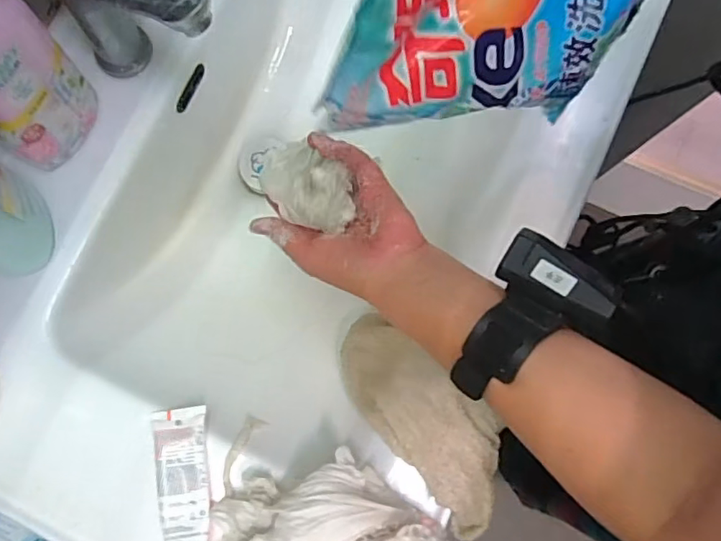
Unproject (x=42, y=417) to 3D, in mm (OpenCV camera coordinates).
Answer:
(-267, 123, 431)

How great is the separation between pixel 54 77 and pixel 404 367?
364 millimetres

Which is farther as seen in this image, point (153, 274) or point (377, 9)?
point (153, 274)

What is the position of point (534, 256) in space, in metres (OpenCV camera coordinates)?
(0.103, -0.008, 0.346)

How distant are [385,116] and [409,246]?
98 mm

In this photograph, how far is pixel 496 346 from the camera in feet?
1.128

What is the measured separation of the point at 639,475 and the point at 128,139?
462 mm

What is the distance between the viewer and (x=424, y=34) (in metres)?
0.304

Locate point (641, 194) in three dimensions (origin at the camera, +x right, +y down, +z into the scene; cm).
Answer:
(59.5, -16.1, 126.7)

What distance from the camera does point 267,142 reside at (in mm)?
637

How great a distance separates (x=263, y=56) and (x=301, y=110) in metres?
0.079

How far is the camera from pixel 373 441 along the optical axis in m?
0.479

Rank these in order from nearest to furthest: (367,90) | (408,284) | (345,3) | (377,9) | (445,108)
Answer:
(377,9) → (367,90) → (445,108) → (408,284) → (345,3)

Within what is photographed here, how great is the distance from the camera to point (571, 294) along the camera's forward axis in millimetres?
339

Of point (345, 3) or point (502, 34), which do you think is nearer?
point (502, 34)

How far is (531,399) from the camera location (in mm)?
333

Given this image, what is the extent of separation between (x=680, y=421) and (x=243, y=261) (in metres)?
0.461

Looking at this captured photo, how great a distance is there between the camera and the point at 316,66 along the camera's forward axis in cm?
67.9

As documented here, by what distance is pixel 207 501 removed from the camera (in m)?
0.418

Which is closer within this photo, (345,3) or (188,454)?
(188,454)

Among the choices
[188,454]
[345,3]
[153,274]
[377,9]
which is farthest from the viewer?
[345,3]

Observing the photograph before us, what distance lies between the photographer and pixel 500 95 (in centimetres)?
33.9
